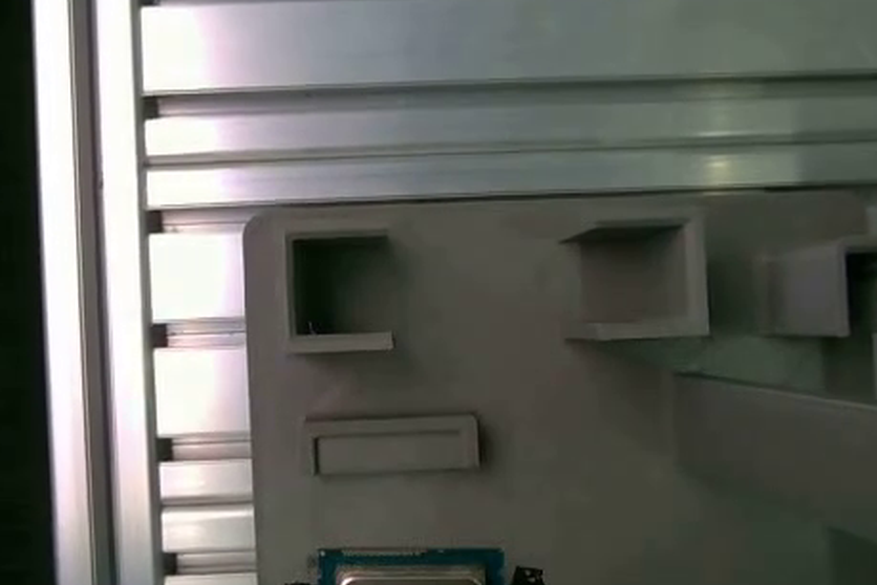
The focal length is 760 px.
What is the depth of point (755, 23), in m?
0.269
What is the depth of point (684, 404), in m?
0.249
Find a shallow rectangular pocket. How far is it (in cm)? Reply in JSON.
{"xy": [411, 442], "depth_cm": 25.0}
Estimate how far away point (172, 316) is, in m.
0.266
